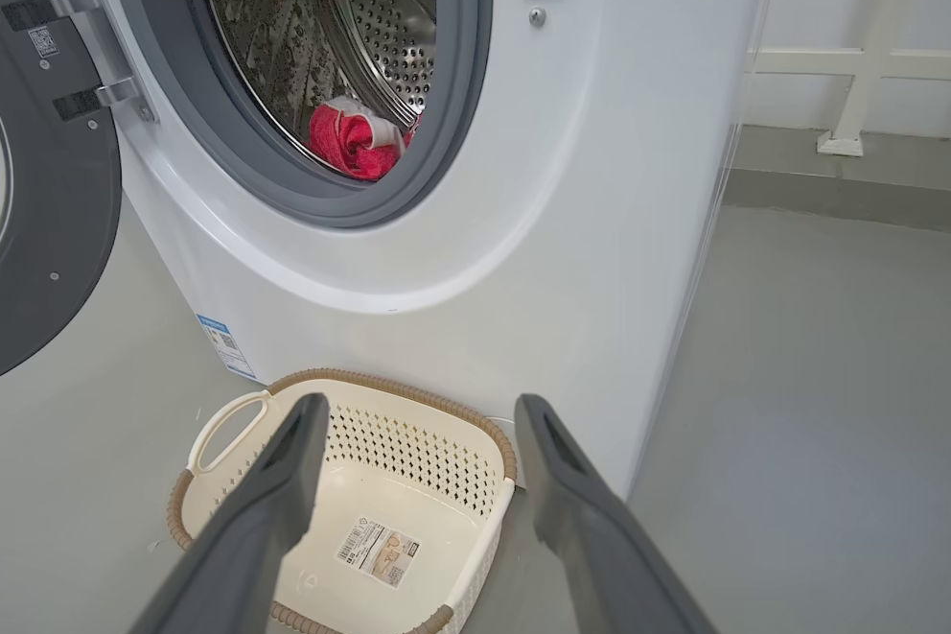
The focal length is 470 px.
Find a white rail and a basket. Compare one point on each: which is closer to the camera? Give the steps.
White rail: at (877, 61), depth ≈ 77.3 cm
Basket: at (382, 573), depth ≈ 49.5 cm
Depths: 49.5 < 77.3
Closer to the camera: basket
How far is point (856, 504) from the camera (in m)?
0.468
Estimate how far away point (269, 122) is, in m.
0.488
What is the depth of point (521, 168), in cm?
29.3
